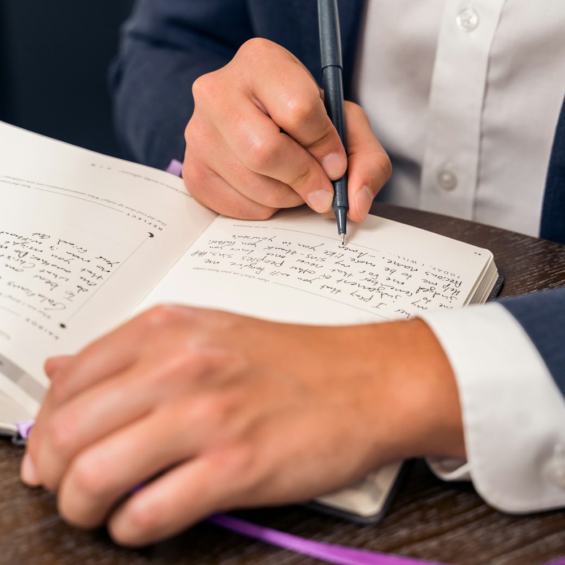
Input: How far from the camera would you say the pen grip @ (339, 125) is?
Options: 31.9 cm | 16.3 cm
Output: 31.9 cm
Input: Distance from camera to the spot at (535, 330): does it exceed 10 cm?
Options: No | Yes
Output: Yes
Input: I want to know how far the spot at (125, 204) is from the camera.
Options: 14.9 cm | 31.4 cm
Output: 31.4 cm
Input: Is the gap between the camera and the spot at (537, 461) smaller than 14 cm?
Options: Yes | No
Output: No
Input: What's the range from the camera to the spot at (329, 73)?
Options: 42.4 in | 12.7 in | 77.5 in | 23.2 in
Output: 12.7 in
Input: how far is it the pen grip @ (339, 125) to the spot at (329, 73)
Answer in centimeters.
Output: 1.9 cm
